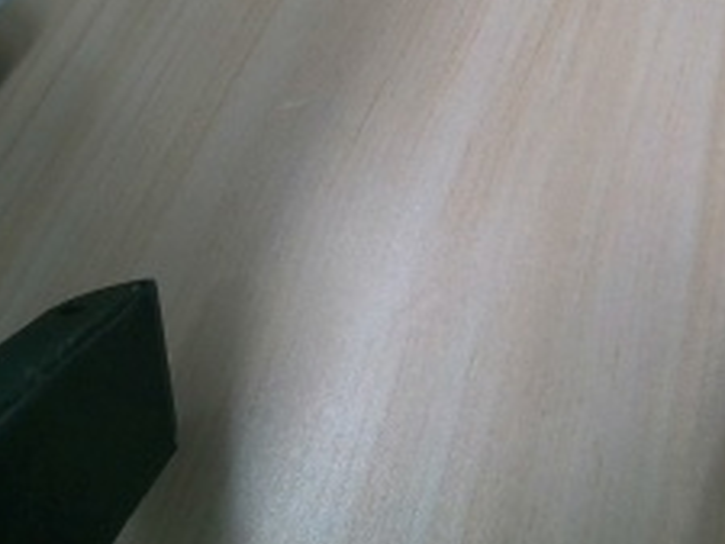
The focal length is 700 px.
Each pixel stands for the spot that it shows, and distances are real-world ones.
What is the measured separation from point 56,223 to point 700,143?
0.109 metres

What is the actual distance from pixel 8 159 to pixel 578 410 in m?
0.103

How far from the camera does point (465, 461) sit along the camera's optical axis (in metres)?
0.097

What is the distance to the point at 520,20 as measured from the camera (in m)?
0.130

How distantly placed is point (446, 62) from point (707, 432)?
0.253ft

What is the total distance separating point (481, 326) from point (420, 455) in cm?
2.1

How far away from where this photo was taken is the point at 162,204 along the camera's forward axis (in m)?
0.119

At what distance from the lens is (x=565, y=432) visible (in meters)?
0.097

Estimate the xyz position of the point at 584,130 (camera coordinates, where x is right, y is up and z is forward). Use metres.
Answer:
(0.039, 0.025, 0.118)

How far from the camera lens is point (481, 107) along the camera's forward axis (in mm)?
122

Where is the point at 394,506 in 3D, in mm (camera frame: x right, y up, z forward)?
(5, -32, 95)

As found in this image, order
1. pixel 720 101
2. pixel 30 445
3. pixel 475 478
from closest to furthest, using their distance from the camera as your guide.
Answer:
pixel 30 445
pixel 475 478
pixel 720 101

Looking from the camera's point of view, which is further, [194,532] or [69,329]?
[194,532]

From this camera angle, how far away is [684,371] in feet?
0.324

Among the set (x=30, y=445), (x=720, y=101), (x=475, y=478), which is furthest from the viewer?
(x=720, y=101)

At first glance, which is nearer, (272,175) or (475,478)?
(475,478)

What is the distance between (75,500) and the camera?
73 millimetres

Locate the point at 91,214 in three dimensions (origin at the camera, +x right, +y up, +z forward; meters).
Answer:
(-0.044, 0.010, 0.120)

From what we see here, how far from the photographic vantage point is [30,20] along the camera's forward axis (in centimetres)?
14.0

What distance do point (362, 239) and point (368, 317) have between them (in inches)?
0.53

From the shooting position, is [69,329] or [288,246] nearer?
[69,329]

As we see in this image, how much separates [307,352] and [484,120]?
2.00 inches

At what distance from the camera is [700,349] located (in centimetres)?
10.0
